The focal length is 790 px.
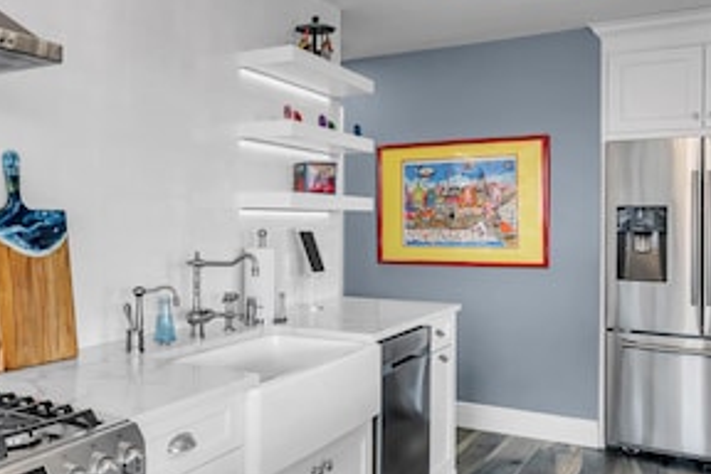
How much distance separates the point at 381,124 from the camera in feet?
19.2

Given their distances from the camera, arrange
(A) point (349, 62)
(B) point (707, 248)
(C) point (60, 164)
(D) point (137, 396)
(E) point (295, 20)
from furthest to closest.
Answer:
(A) point (349, 62) > (B) point (707, 248) > (E) point (295, 20) > (C) point (60, 164) > (D) point (137, 396)

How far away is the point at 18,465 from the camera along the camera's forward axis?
1.30 meters

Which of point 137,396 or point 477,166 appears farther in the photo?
point 477,166

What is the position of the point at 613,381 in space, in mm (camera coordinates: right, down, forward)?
(1450, 841, 5082)

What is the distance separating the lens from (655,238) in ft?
16.1

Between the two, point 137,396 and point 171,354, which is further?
point 171,354

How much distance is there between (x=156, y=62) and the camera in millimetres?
2811

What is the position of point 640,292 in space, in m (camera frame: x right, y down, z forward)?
(1.56, 0.31, 4.96)

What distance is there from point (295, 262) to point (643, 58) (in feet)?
8.32

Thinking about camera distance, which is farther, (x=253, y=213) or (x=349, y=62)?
(x=349, y=62)

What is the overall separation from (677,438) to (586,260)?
1.11 meters

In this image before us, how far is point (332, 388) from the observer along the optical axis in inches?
103

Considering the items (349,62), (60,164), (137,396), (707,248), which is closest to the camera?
(137,396)

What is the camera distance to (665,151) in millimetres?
4924

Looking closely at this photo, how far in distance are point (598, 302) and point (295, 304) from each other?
2225 mm

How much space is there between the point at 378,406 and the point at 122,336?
1031mm

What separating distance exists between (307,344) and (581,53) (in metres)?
3.06

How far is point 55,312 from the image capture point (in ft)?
7.14

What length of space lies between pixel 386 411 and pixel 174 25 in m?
1.71

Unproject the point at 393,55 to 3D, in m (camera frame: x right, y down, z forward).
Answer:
(0.24, -1.30, 5.83)

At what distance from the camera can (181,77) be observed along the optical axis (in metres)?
2.96

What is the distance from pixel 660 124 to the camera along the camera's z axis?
16.4 feet
